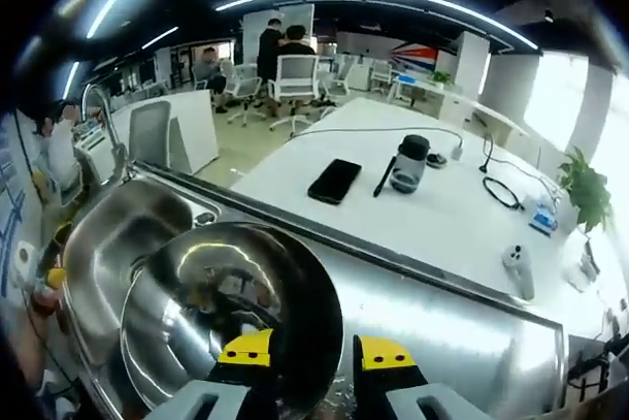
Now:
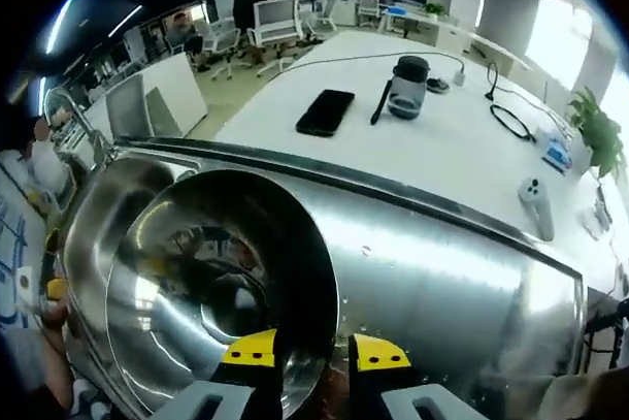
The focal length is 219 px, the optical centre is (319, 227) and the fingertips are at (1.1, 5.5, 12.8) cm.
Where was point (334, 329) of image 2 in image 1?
[335, 369]
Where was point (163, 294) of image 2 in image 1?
[183, 315]
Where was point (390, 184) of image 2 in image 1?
[384, 251]
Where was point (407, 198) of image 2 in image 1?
[399, 264]
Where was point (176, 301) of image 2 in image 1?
[190, 323]
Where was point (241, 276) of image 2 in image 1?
[254, 314]
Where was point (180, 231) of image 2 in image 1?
[211, 266]
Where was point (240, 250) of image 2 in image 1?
[261, 291]
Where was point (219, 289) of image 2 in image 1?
[231, 321]
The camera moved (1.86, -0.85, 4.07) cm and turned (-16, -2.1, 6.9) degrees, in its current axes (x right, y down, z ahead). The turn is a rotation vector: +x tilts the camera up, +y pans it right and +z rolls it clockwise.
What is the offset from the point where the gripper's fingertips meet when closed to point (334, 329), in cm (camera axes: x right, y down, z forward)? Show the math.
Match in image 1: (335, 369)
Lens distortion: too large to triangulate
Estimated depth ≈ 10.6 cm
Right of the camera ≈ 0.8 cm
Down from the camera ≈ 5.4 cm
Offset = (right, down, depth) - fingertips = (0.8, 5.4, 10.6) - (1.1, 5.5, 12.8) = (-0.3, -0.1, -2.2) cm
Between the fingers? yes
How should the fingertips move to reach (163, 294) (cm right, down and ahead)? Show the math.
Match in image 1: (183, 315)
Lens distortion: too large to triangulate
Estimated depth ≈ 14.9 cm
Right of the camera ≈ -13.7 cm
Down from the camera ≈ 5.9 cm
Offset = (right, down, depth) - fingertips = (-13.7, 5.9, 14.9) - (1.1, 5.5, 12.8) = (-14.8, 0.4, 2.1) cm
Between the fingers? no
